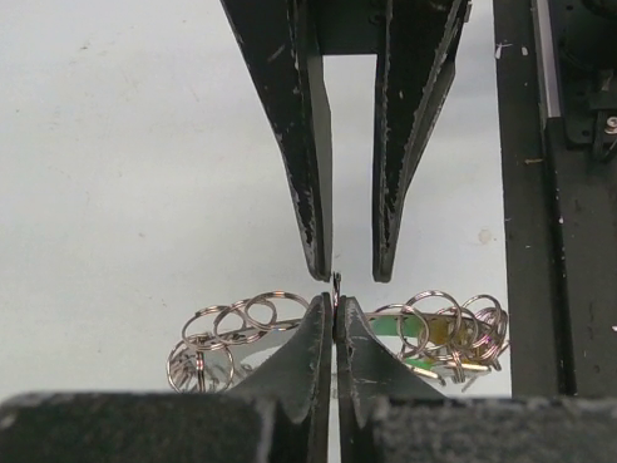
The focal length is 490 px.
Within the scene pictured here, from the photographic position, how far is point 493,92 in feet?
1.448

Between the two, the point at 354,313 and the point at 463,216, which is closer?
the point at 354,313

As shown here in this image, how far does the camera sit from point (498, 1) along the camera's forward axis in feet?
1.584

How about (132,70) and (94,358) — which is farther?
(132,70)

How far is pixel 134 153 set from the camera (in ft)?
1.667

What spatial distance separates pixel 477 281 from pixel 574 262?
74mm

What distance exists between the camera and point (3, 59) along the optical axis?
614 mm

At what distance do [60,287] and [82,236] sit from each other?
0.052 metres

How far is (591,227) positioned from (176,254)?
349mm

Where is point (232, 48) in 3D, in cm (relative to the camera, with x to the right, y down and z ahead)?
(-8.1, -19.6, 53.6)

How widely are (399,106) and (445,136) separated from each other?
0.334 metres

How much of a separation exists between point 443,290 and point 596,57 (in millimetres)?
234

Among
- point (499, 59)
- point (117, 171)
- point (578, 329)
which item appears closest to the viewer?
point (578, 329)

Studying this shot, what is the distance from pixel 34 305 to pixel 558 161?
0.481 metres

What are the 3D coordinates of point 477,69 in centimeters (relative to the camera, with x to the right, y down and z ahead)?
(15.9, -15.2, 45.5)

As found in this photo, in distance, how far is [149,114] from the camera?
52.5 cm

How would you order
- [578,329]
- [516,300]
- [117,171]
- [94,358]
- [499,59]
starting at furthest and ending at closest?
[117,171], [499,59], [94,358], [516,300], [578,329]

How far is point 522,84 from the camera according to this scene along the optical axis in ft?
1.452

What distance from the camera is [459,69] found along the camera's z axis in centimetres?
45.9

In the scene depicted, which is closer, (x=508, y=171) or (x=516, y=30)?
(x=508, y=171)

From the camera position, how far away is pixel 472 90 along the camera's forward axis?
17.59 inches

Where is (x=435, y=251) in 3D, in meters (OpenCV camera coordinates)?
(0.103, 0.016, 0.392)

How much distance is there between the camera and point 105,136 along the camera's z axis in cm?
52.7
